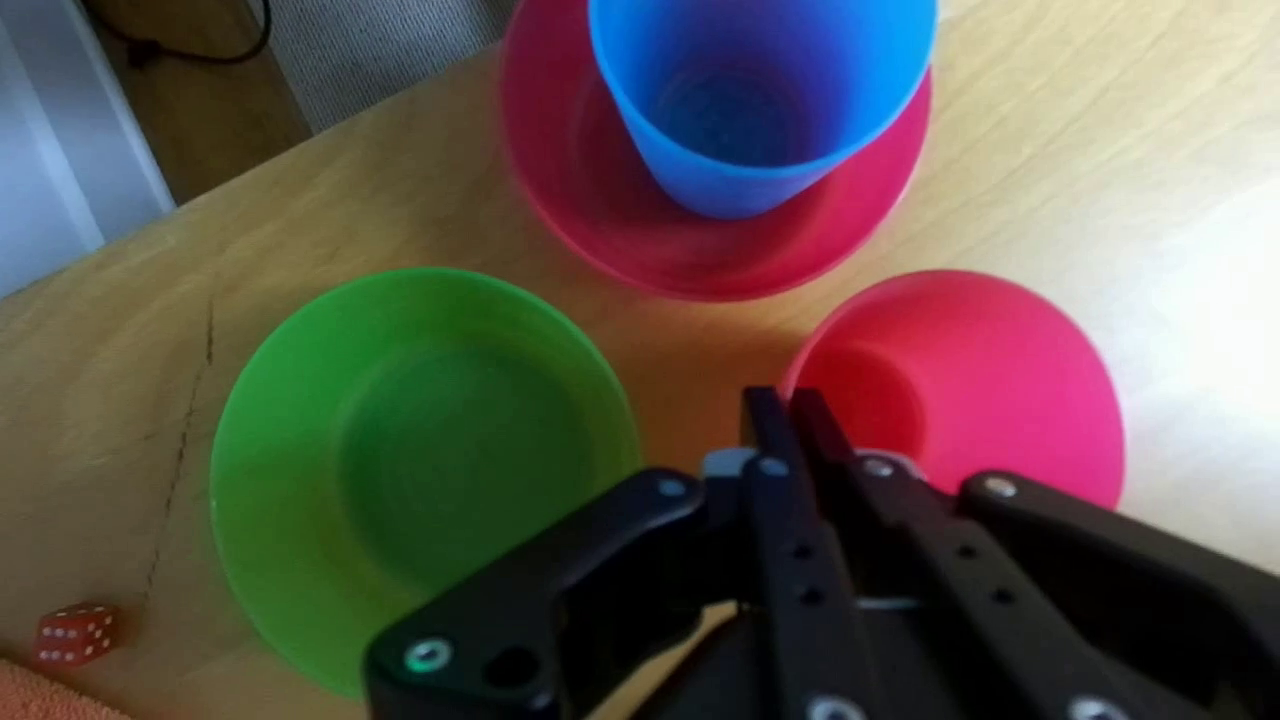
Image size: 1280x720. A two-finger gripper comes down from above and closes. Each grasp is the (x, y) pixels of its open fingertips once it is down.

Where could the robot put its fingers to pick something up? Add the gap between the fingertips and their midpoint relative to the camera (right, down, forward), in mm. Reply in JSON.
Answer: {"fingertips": [[33, 625], [144, 629]], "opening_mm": 37, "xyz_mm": [-183, 87, 242]}

